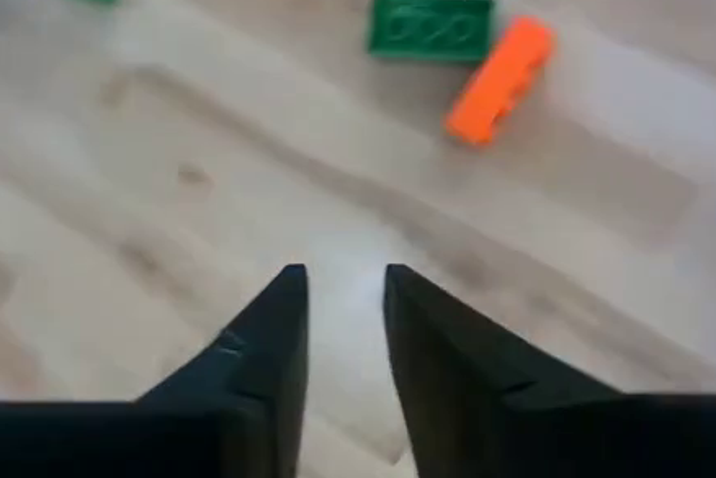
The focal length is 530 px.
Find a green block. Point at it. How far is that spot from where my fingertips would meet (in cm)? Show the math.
Where the fingertips would meet: at (358, 291), depth ~ 10.9 cm
Green block: at (427, 27), depth ~ 28.0 cm
Forward = object depth - fingertip depth = 28.0 - 10.9 = 17.1 cm
Right of the fingertips ~ 5.3 cm
Down from the fingertips ~ -10.9 cm
Straight-line distance = sqrt(forward**2 + right**2 + down**2) = sqrt(17.1**2 + 5.3**2 + (-10.9)**2) = 21.0 cm
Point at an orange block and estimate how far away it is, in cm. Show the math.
Position in the image: (502, 79)
Edge pixels: (460, 138), (542, 25)
Span in the image = sqrt((542 - 460)**2 + (138 - 25)**2) = 140 px
Physical span ~ 6.5 cm
Distance from the camera = focal length * physical span / span in the image = 530 * 6.5 / 140 = 24.6 cm
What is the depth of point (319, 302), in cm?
32.1
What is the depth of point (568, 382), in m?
0.062
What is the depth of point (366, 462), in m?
0.316
